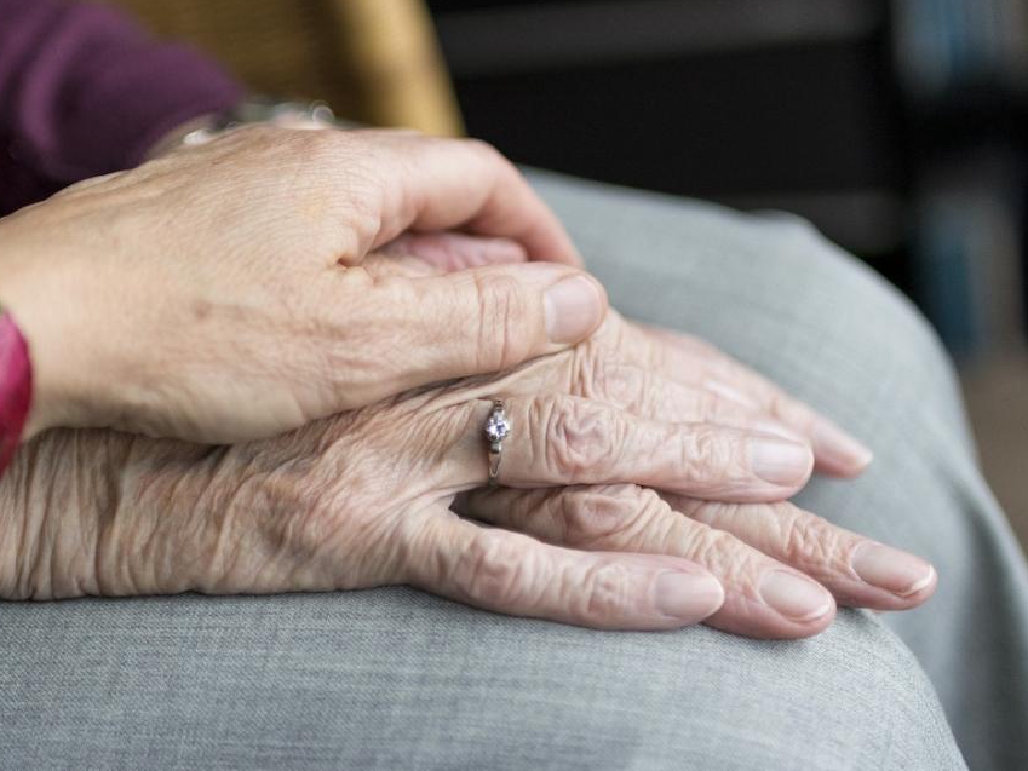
Quick one: depth of the diamond ring? (in mm)
421 mm
